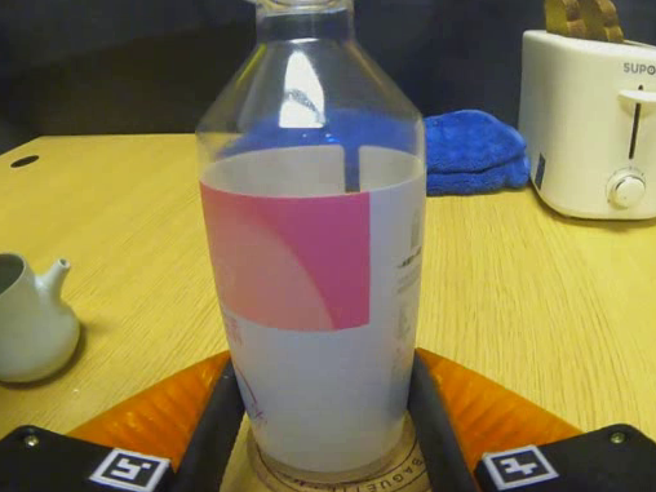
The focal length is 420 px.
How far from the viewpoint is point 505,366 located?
19.2 cm

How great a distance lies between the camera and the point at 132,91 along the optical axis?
542 millimetres

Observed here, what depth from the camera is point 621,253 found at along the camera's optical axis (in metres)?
0.24

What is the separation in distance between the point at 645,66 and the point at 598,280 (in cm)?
16.7

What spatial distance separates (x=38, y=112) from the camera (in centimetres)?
60.6

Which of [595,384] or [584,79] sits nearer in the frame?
[595,384]

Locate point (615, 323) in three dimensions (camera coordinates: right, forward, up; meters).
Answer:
(0.166, 0.195, -0.059)

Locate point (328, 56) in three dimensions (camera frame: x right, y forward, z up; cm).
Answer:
(0.0, 7.2, 4.1)

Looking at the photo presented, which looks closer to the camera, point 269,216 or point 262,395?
point 269,216

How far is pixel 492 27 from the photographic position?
381mm

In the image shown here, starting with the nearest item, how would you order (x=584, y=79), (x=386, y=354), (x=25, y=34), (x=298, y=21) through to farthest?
(x=298, y=21) → (x=386, y=354) → (x=584, y=79) → (x=25, y=34)

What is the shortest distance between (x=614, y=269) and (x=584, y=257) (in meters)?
0.03

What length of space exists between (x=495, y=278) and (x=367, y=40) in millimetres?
350

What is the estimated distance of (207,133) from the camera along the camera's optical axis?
7.8 cm

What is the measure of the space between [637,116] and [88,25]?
0.73 m

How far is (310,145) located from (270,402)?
7.5 cm

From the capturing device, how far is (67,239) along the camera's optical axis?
13.17 inches

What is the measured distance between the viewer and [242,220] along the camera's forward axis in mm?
77

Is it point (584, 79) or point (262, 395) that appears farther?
point (584, 79)

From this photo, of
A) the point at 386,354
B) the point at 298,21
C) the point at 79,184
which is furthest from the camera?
the point at 79,184

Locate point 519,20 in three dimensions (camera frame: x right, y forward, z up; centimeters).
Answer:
(22.5, 36.7, 28.3)

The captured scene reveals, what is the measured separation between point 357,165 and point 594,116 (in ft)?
0.82

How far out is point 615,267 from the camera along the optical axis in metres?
0.23
